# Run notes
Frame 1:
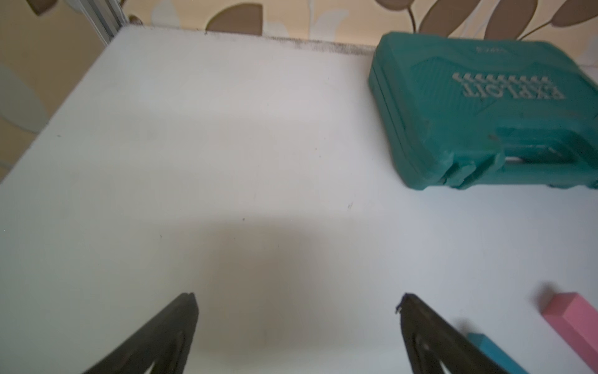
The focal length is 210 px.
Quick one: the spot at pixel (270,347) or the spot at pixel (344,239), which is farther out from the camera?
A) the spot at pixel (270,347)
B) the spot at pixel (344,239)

B)

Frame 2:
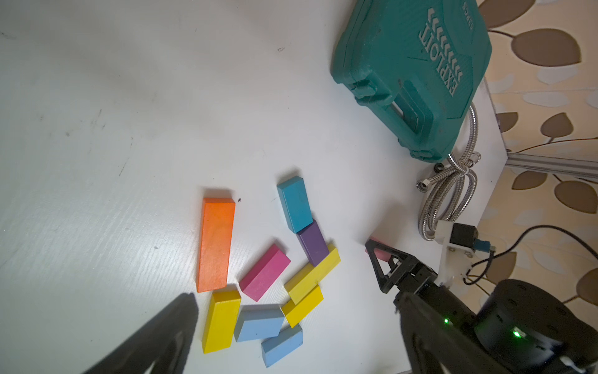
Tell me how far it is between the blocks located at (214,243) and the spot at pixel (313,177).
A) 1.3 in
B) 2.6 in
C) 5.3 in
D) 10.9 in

C)

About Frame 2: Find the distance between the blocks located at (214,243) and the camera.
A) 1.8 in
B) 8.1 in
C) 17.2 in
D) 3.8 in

B)

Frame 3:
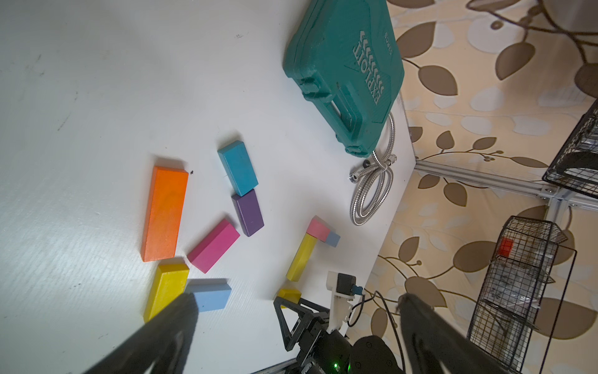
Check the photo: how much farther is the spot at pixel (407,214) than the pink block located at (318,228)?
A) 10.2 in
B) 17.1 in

B)

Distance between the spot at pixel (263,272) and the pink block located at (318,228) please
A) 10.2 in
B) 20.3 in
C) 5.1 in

C)

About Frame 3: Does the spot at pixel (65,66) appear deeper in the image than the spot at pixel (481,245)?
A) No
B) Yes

A)

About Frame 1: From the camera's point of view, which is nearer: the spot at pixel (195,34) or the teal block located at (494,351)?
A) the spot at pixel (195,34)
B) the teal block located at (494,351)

B)

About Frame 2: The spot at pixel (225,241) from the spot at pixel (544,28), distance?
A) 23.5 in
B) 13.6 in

A)

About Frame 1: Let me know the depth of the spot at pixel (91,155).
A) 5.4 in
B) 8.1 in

B)

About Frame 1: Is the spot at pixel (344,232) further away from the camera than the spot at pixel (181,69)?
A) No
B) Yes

A)

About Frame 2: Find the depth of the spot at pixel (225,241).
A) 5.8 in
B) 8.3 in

B)

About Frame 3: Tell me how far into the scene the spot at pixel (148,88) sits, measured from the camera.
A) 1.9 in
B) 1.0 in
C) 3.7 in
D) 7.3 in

D)

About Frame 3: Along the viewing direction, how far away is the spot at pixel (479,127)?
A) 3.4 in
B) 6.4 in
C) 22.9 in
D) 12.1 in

C)

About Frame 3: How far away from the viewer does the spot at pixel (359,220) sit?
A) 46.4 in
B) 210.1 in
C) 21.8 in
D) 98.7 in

C)

